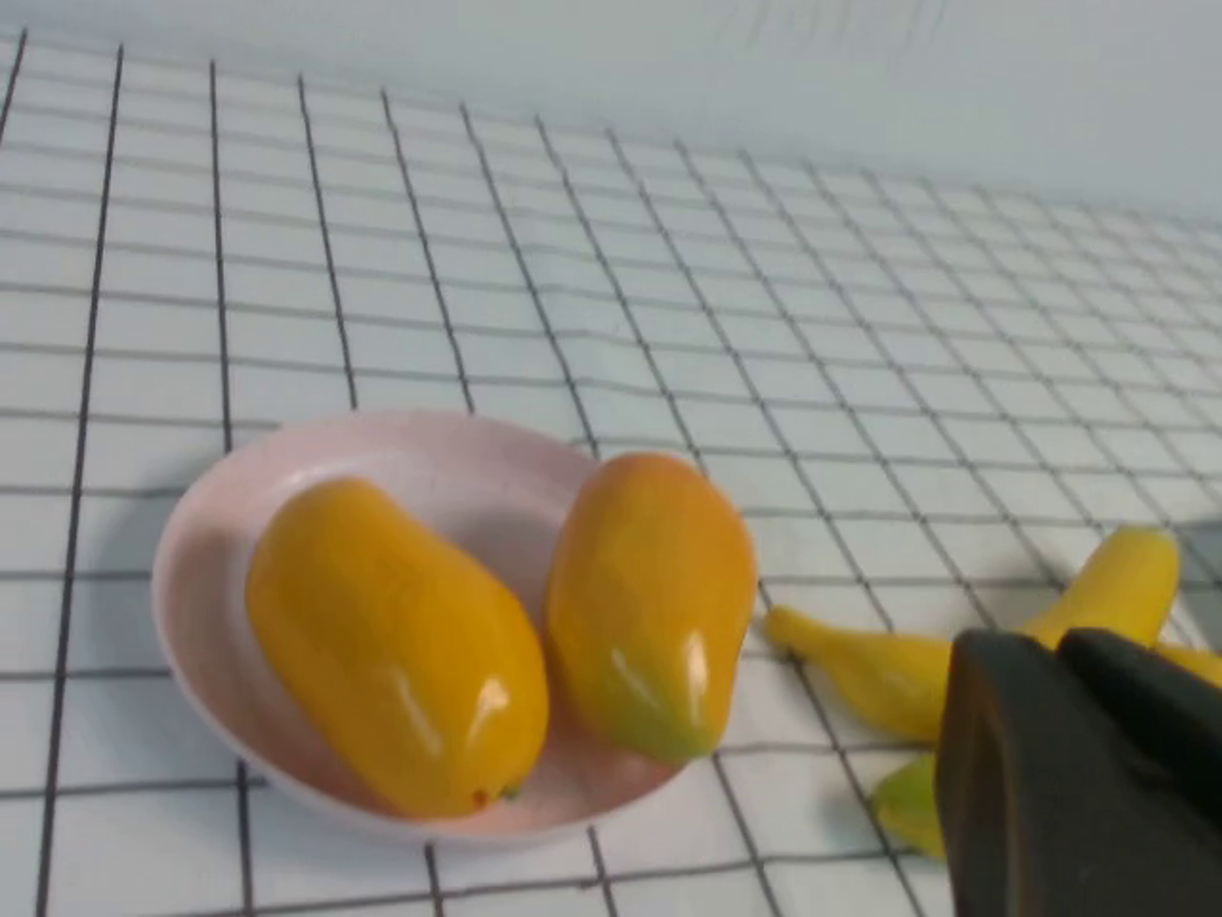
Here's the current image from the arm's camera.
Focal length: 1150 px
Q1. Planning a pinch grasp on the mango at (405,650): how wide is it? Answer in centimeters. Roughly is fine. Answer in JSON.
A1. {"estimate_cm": 6}

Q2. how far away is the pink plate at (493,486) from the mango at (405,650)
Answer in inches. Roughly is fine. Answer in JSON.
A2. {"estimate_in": 5}

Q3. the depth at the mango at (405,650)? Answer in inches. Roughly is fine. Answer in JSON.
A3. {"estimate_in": 12}

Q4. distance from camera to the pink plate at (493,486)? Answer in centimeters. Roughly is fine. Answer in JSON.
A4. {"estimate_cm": 43}

